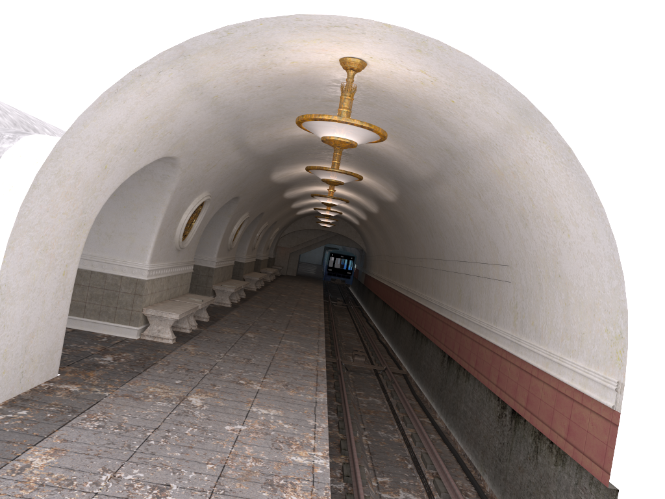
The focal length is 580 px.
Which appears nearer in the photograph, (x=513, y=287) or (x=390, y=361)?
(x=513, y=287)

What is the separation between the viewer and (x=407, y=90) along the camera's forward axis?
673 cm

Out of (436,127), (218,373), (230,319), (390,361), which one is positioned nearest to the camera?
(436,127)

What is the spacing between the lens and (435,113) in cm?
702

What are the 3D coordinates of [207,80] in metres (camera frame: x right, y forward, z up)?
(-1.34, 6.16, 1.81)

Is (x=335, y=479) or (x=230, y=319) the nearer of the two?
(x=335, y=479)

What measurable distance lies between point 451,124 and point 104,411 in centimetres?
503

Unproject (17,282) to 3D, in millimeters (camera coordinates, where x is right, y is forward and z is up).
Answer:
(-2925, 5342, -310)

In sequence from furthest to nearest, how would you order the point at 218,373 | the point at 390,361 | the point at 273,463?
the point at 390,361 > the point at 218,373 > the point at 273,463

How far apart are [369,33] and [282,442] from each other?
4.03 meters

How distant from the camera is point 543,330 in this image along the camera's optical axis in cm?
702

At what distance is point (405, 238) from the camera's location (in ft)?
56.6

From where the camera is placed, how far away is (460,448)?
9.79m

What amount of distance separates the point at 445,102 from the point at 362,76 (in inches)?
40.0

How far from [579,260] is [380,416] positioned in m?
6.62

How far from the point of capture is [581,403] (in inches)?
230

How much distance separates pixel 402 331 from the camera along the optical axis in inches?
714

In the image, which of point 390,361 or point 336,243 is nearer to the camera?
point 390,361

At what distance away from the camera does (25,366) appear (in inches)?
228

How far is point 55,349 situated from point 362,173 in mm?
9015

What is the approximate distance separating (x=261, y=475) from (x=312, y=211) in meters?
26.4

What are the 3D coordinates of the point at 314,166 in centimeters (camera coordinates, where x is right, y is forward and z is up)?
(-30, 952, 137)

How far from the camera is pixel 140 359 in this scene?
8036 millimetres
